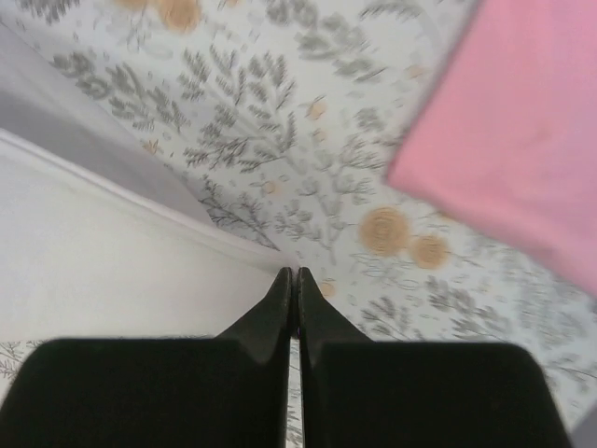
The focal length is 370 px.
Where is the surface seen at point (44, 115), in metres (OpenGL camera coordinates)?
(-0.188, 0.083, -0.267)

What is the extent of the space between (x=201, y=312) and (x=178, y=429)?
0.22 meters

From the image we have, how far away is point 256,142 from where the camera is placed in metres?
0.28

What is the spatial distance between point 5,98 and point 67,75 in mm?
46

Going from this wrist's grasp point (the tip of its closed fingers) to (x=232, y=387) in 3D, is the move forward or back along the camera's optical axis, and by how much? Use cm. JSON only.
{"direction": "back", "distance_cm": 11.3}

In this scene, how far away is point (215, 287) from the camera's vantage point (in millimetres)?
236

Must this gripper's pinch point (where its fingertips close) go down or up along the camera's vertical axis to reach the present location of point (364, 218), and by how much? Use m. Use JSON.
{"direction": "up", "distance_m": 0.026}

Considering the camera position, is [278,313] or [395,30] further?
[395,30]

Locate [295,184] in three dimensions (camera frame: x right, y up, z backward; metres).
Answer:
(-0.003, 0.034, -0.284)

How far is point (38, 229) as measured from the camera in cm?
21.8

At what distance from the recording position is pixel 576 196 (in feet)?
0.85

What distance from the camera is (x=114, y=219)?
0.731 ft

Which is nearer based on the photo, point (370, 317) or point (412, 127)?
point (412, 127)

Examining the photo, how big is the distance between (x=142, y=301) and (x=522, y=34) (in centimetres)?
30.5

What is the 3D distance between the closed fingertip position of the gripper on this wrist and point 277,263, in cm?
9.3

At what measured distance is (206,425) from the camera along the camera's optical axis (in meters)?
0.03

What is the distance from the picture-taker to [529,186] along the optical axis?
0.851 feet

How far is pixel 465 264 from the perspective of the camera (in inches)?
11.60

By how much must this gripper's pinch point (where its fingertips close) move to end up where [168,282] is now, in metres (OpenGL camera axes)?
(-0.081, -0.015, -0.082)

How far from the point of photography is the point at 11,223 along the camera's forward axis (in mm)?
215

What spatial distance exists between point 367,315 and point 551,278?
6.00 inches

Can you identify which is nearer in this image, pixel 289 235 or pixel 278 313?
pixel 278 313

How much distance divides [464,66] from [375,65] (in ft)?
0.20

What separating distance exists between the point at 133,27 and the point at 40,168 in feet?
0.41

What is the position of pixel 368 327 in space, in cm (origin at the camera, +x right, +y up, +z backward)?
(5.9, -8.3, -30.6)

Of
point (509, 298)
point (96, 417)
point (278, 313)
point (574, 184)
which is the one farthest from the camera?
point (509, 298)

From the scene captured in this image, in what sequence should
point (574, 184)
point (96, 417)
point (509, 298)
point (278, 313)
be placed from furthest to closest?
point (509, 298)
point (574, 184)
point (278, 313)
point (96, 417)
